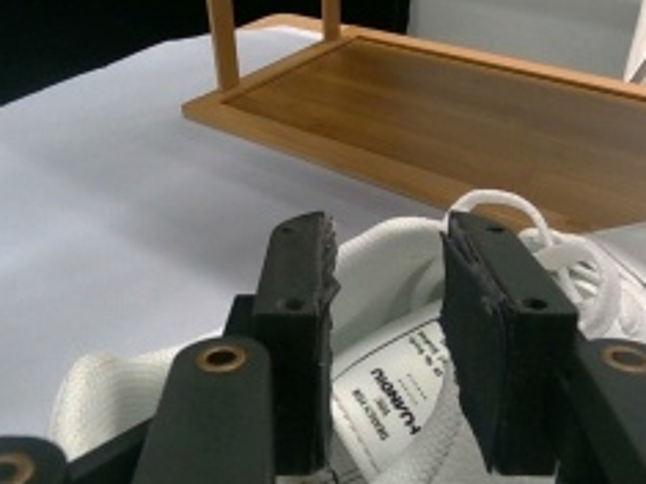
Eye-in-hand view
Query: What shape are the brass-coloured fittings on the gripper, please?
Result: Round, like rings
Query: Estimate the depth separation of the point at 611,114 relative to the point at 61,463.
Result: approximately 37.3 cm
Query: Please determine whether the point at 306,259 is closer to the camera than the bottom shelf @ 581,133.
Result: yep
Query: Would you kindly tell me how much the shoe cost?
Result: I'm sorry, but I can't tell the shoe's price from this photo.
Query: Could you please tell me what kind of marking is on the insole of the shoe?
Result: Dark printed lettering
